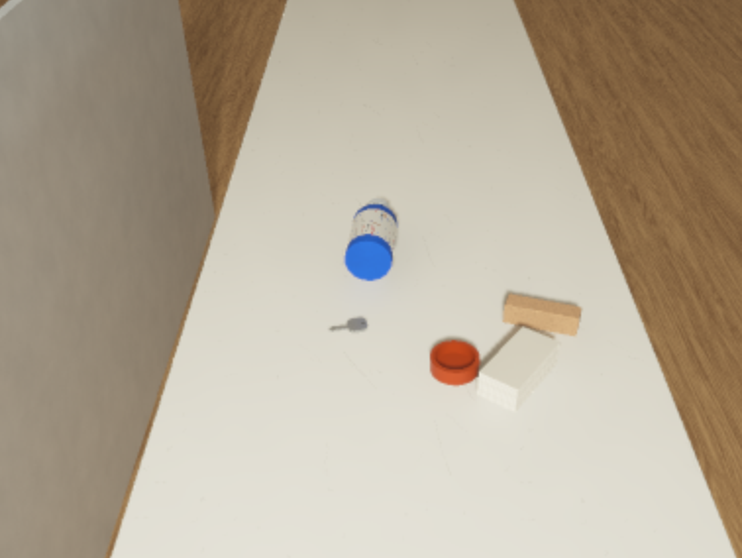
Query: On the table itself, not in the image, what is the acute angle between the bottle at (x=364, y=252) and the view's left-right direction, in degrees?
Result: 84°
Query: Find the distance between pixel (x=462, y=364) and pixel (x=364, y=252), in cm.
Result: 19 cm
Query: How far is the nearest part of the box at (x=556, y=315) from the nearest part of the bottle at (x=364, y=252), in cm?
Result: 14 cm
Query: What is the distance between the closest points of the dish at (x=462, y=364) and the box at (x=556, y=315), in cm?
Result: 7 cm
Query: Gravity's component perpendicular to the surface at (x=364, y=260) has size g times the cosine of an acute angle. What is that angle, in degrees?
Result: 90°
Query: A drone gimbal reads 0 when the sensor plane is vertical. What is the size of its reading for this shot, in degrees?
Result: 35°
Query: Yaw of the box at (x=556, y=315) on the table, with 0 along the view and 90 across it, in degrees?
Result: 69°
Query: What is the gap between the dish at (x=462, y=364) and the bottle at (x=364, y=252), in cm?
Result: 14 cm
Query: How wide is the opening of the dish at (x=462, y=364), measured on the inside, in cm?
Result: 4 cm
